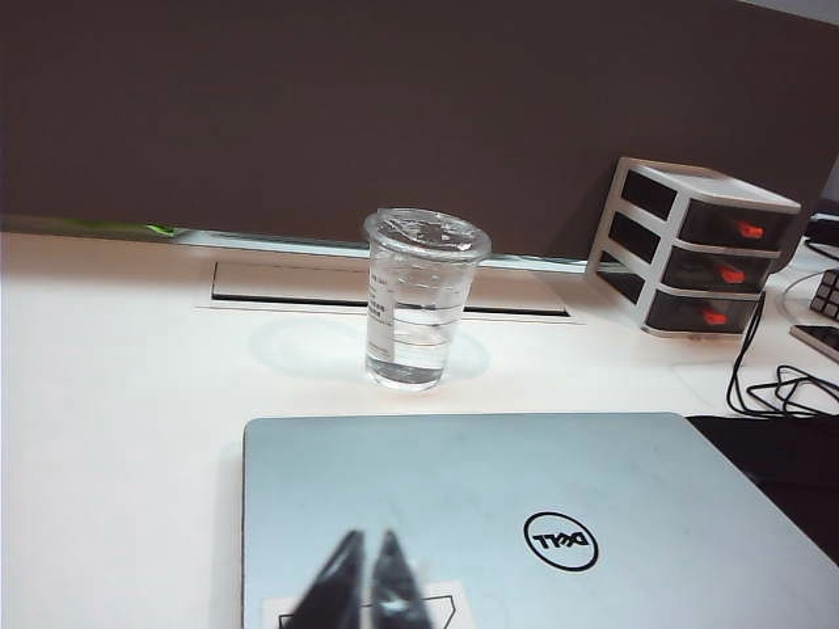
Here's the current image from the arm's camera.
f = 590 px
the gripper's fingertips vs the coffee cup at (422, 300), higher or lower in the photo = Lower
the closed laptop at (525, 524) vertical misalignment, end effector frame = Down 18 centimeters
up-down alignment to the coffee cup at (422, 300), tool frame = Down 11 centimeters
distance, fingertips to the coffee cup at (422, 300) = 33 centimeters
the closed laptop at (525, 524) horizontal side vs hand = Right
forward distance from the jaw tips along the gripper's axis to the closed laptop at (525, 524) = 16 centimeters
